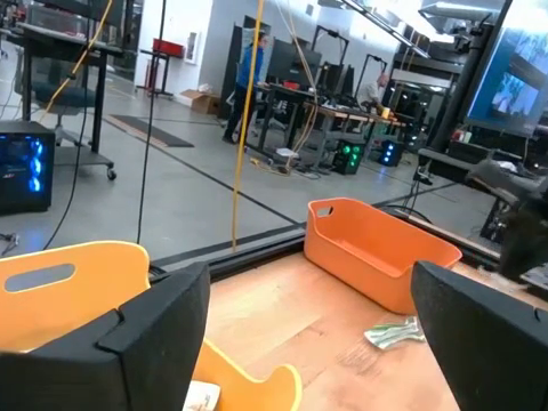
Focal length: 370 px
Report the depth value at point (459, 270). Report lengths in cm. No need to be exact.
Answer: 65
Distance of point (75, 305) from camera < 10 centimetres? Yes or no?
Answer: No.
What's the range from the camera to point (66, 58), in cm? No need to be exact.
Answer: 198
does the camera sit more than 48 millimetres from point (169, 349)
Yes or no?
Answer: Yes.
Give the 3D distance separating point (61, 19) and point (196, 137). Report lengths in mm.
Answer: 2208
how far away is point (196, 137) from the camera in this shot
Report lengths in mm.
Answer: 4103
